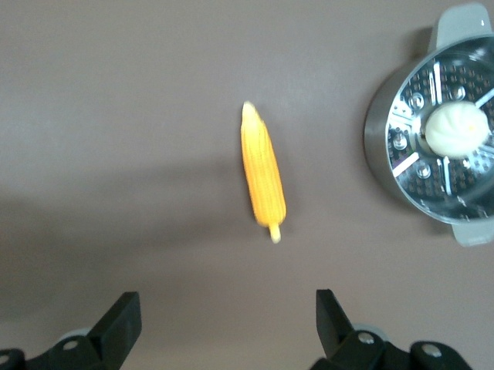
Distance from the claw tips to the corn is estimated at 0.283 metres.
